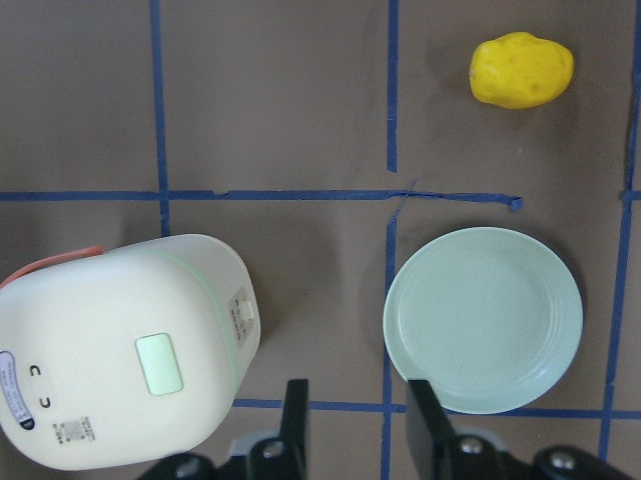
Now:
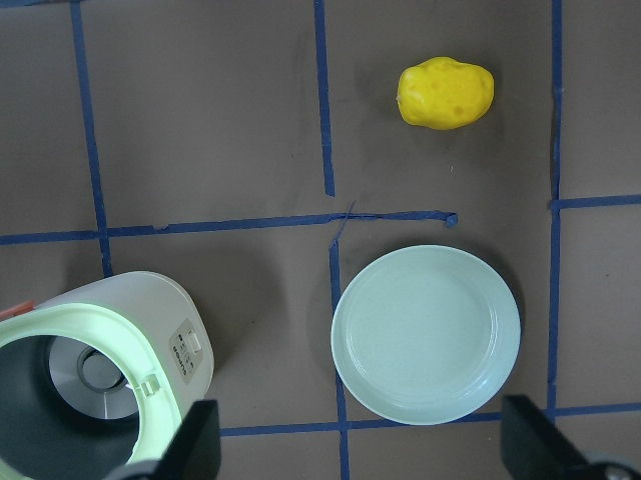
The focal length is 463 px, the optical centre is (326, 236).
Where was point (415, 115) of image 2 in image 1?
[488, 91]
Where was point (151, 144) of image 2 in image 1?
[218, 109]
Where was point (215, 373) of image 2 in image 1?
[261, 343]
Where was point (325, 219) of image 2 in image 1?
[384, 195]
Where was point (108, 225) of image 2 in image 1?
[169, 187]
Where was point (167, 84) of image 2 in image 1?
[238, 50]
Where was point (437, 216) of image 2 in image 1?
[501, 199]
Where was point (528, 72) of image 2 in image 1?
[608, 55]
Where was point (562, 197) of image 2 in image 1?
[635, 188]
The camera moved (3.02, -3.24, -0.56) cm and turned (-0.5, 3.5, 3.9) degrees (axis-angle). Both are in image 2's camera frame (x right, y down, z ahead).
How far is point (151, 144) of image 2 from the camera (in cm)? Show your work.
Match in image 1: (218, 109)
Lens distortion: small
Corrected for the turn = (218, 109) rotated by (0.5, -3.5, -3.9) degrees = (179, 111)
Shift in y = 111 - 144 = -33 px
Pixels from centre = 111 - 236 = -125 px
Depth = (focal length * move down - pixels from centre * move ahead) / shift = (463 * (-3.24) - (-125) * (-0.56)) / (-33) = (-1500.12 - 70) / (-33) = -1570.12 / (-33) = 47.6 cm
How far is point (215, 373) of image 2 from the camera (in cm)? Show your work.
Match in image 1: (261, 343)
Lens distortion: small
Corrected for the turn = (261, 343) rotated by (0.5, -3.5, -3.9) degrees = (239, 345)
Shift in y = 345 - 373 = -28 px
Pixels from centre = 345 - 236 = 109 px
Depth = (focal length * move down - pixels from centre * move ahead) / shift = (463 * (-3.24) - 109 * (-0.56)) / (-28) = (-1500.12 - (-61.04)) / (-28) = -1439.08 / (-28) = 51.4 cm
